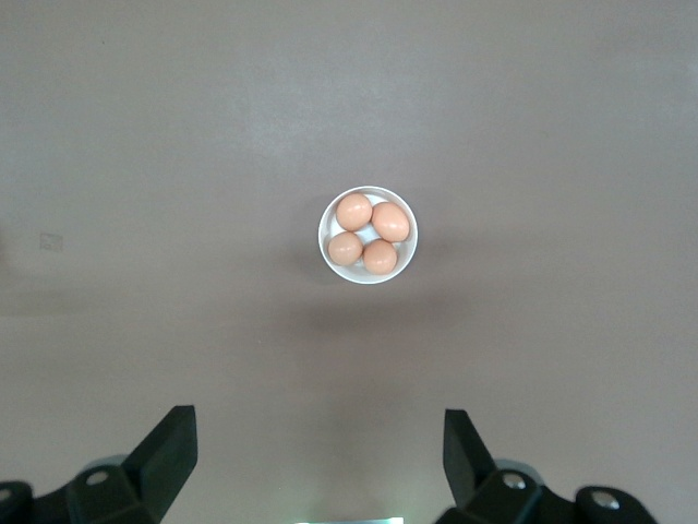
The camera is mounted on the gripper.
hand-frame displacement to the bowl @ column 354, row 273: right: 2 cm, up: 1 cm, forward: 36 cm
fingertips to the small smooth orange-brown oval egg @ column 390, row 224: 36 cm
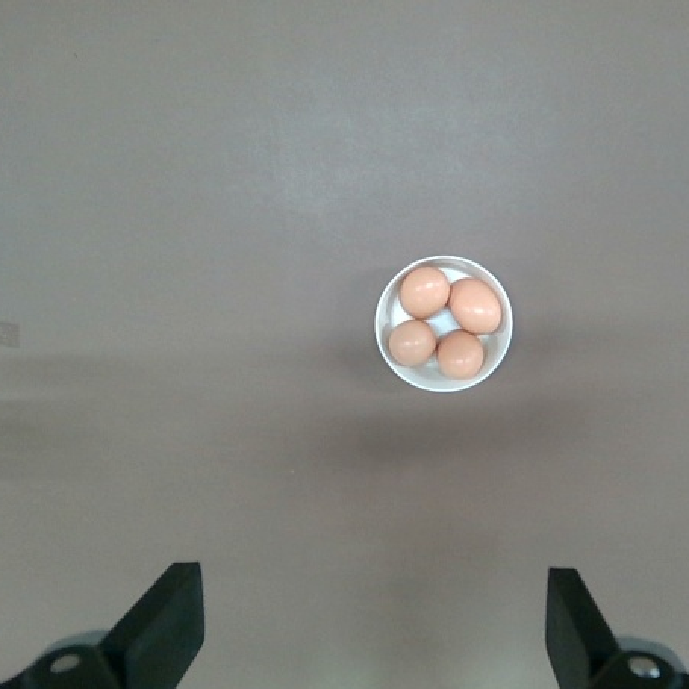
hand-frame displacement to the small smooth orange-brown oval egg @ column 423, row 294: right: 2 cm, up: 8 cm, forward: 35 cm
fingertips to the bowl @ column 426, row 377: 36 cm
